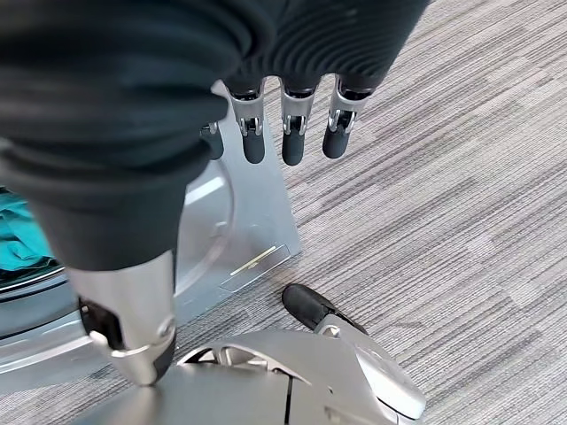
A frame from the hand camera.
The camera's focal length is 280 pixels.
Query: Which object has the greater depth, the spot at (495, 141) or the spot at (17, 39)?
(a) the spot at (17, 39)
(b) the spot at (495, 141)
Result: b
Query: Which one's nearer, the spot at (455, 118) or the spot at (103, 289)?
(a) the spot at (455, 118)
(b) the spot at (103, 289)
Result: b
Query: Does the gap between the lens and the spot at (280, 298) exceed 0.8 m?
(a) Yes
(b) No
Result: b
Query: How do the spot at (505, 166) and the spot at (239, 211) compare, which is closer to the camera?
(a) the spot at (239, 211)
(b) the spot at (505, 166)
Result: a
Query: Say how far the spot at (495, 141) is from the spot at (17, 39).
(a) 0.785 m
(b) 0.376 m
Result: a
